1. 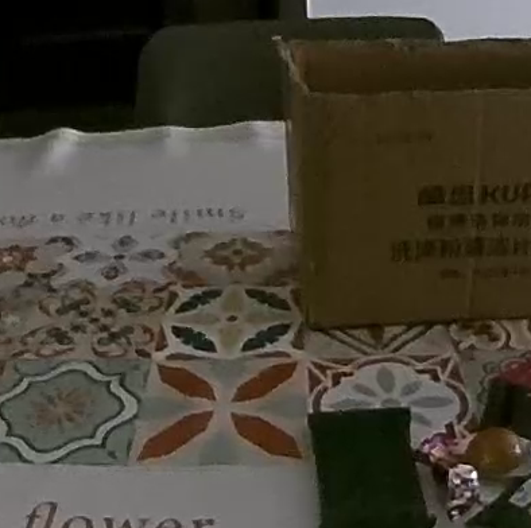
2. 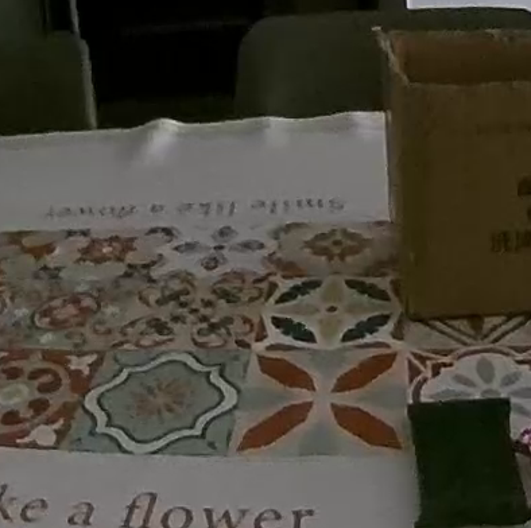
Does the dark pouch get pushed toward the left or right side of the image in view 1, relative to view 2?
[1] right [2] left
[2] left
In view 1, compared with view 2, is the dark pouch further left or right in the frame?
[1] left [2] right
[1] left
